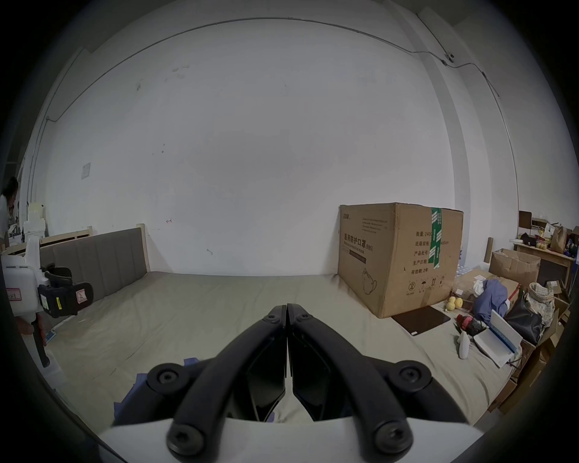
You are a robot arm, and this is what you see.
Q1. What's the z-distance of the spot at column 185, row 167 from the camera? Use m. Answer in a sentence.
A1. In this image, the depth of the spot at column 185, row 167 is roughly 1.028 m.

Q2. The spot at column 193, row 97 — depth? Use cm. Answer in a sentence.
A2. Relative to the camera, the spot at column 193, row 97 sits at a depth of 94.8 cm.

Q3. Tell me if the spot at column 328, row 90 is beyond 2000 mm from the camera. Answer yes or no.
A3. No.

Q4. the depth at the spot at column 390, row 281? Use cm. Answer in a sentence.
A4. The spot at column 390, row 281 lies at roughly 60.0 cm from the camera.

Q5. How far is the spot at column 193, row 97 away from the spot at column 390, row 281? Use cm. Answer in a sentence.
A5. The 3D distance between the spot at column 193, row 97 and the spot at column 390, row 281 comes to 176.2 cm.

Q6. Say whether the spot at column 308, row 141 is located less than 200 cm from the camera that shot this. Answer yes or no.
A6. Yes.

